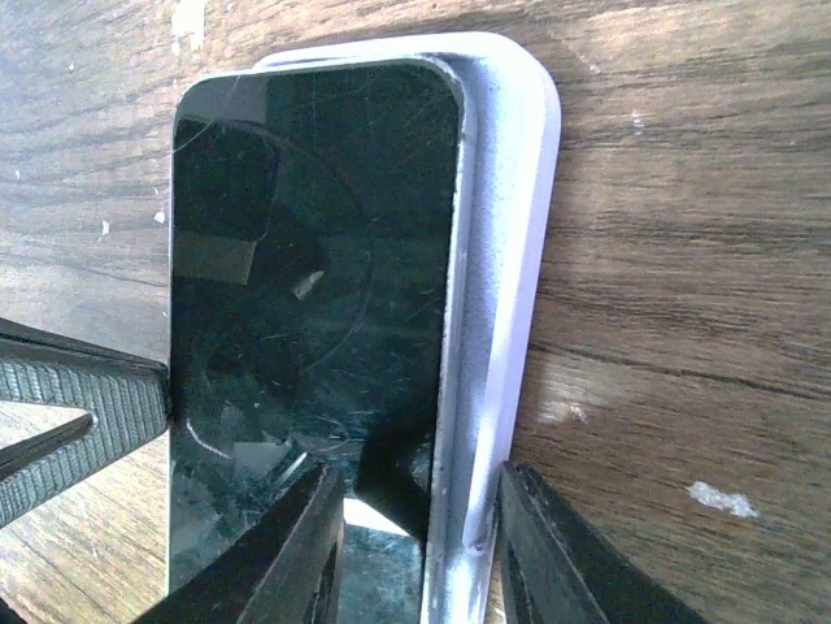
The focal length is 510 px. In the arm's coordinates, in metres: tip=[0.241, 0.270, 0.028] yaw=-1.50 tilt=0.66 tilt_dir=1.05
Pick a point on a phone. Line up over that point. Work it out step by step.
Phone: at (361, 185)
Going straight down, the gripper lands at: (421, 495)
Offset right in the picture: about -0.011 m
Offset up in the picture: about 0.058 m
Picture right, in the arm's axes = (cos(yaw), sin(yaw)) = (cos(-1.50), sin(-1.50)) = (0.071, -0.997)
Picture up, in the arm's axes = (-sin(yaw), cos(yaw)) = (0.997, 0.071)
Move = offset right * picture right + offset up * picture up = -0.011 * (0.071, -0.997) + 0.058 * (0.997, 0.071) = (0.057, 0.015) m
Goal = tip + move = (0.241, 0.270) + (0.057, 0.015) = (0.298, 0.285) m
Length of the move = sqrt(0.057^2 + 0.015^2) = 0.059 m
Lined up before the move (within 0.02 m)? 0.059 >= 0.02, so no
